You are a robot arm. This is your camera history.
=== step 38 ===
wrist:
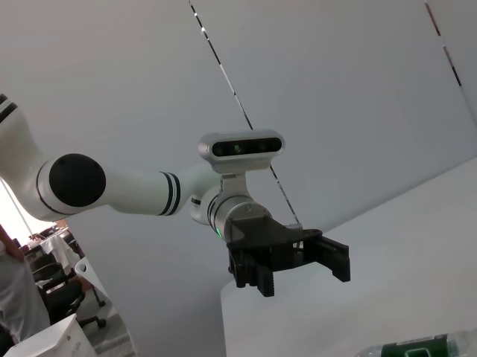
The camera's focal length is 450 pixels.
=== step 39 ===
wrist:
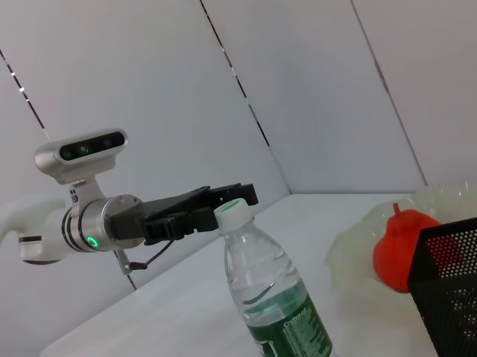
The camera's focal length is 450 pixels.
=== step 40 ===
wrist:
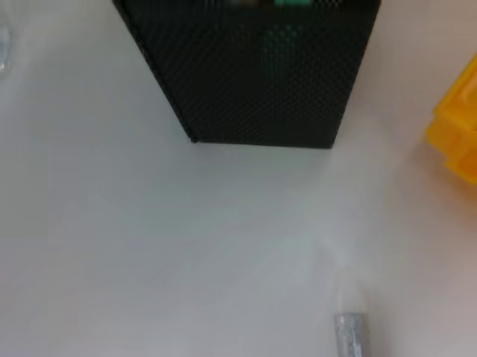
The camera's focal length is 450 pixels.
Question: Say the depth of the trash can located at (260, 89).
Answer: 16.5cm

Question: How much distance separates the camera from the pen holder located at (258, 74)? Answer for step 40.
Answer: 15.3cm

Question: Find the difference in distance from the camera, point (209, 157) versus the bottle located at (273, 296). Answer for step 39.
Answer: 60.8cm

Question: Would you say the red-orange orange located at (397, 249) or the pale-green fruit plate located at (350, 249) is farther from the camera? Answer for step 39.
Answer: The pale-green fruit plate

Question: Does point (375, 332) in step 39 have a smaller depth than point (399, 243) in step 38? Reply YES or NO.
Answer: YES

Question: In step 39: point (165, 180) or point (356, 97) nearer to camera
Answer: Point (356, 97)

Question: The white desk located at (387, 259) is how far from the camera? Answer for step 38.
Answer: 66.7cm

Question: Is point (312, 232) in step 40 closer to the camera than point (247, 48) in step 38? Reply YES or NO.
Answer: YES

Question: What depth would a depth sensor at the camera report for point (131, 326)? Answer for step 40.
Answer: 20.5cm

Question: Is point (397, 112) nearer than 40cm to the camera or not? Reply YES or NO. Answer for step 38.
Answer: NO

